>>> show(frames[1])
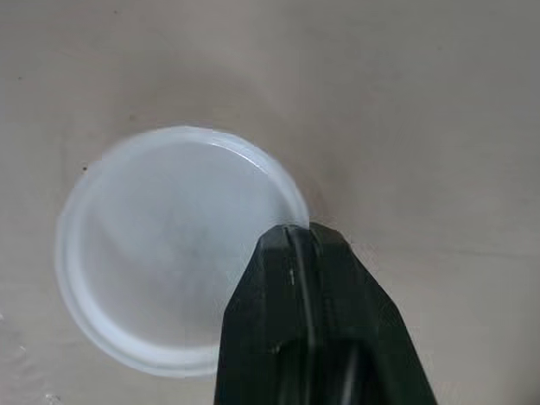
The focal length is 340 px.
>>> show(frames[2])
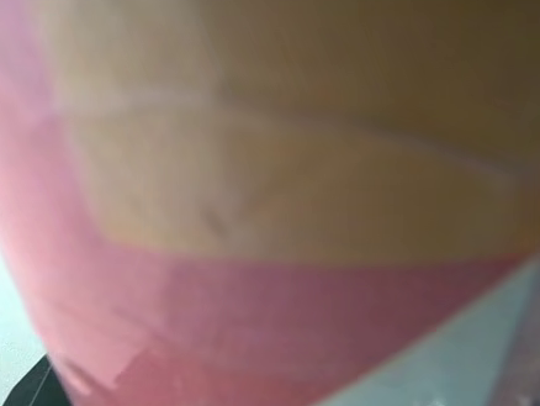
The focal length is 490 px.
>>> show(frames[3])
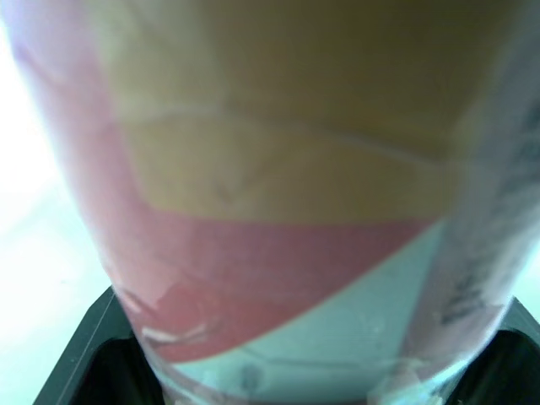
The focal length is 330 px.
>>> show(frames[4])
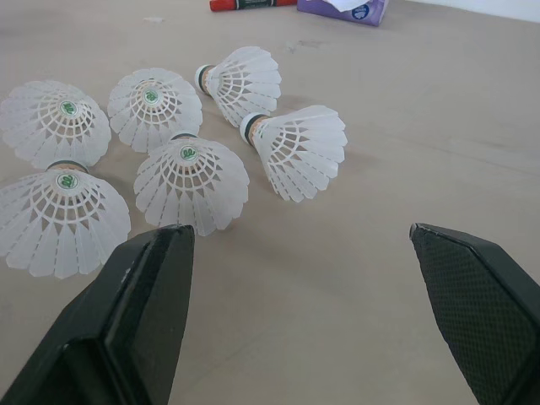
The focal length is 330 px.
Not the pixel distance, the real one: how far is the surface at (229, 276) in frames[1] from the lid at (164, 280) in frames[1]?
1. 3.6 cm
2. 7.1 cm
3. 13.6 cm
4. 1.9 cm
4. 1.9 cm

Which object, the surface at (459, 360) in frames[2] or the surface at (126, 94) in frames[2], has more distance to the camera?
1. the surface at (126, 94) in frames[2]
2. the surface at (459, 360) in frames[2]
1. the surface at (126, 94) in frames[2]

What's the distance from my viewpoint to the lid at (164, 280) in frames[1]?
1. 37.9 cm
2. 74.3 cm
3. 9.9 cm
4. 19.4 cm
3. 9.9 cm

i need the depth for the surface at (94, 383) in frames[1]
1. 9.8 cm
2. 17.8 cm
1. 9.8 cm

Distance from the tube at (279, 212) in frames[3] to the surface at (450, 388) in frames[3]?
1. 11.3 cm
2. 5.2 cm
2. 5.2 cm

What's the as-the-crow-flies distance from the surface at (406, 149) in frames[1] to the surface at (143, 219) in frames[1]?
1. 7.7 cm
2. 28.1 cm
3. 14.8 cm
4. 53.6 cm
1. 7.7 cm

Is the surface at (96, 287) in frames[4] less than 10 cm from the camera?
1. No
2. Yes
2. Yes

